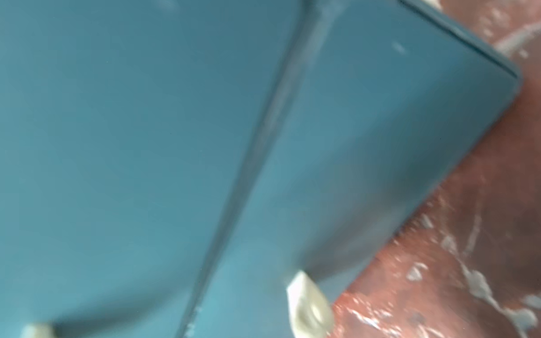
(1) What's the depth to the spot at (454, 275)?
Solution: 9.8 centimeters
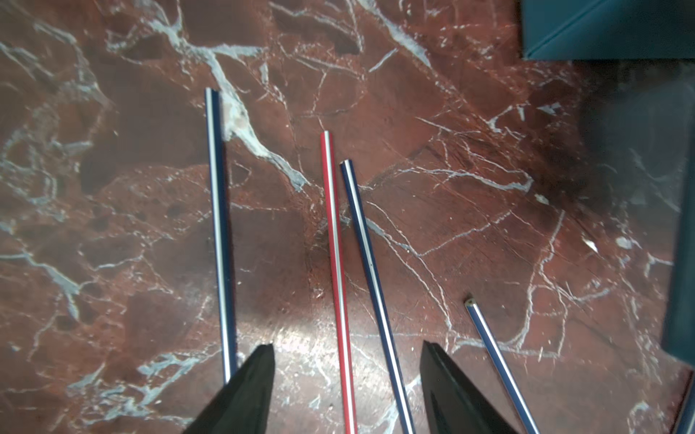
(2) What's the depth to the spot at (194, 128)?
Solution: 13.3 centimeters
